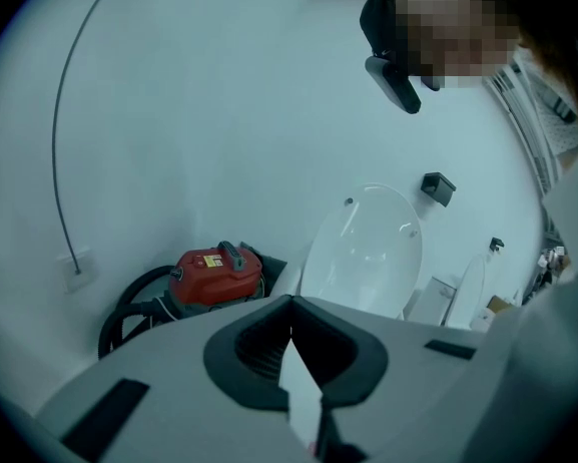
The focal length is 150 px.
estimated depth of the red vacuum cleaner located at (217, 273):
412 millimeters
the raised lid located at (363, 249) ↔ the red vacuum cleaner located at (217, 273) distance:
419 millimeters
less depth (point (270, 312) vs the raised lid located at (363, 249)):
point (270, 312)
